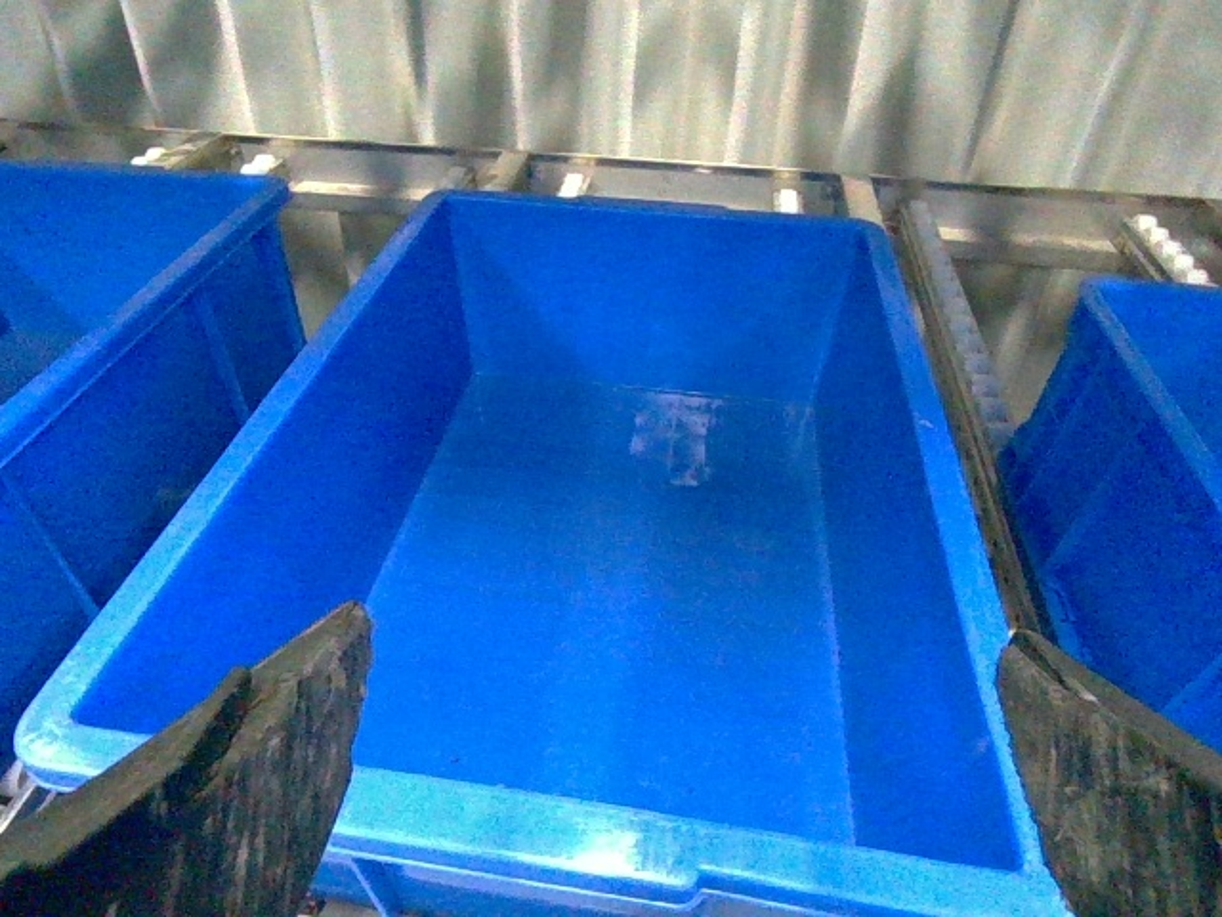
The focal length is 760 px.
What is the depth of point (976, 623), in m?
0.30
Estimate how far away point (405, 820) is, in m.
0.23
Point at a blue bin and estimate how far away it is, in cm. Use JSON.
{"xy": [191, 631], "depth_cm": 31.9}
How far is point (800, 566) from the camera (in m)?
0.54
